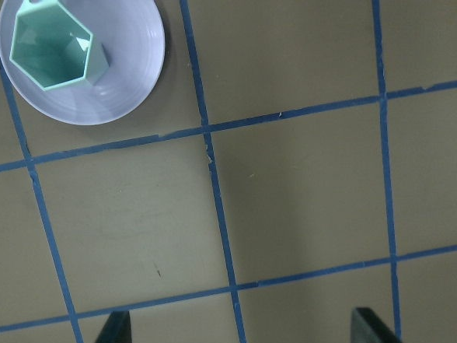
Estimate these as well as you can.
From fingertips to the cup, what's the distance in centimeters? Something like 41.0 centimeters.
